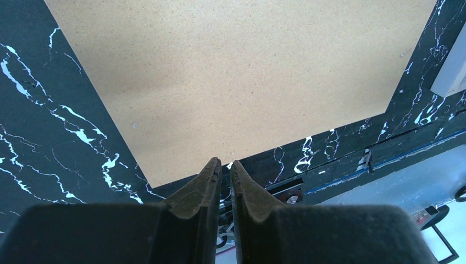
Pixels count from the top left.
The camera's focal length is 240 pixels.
Operator: the brown backing board at (x=235, y=76) less than 6 in from the end effector fingertips
Reply YES or NO.
Robot: YES
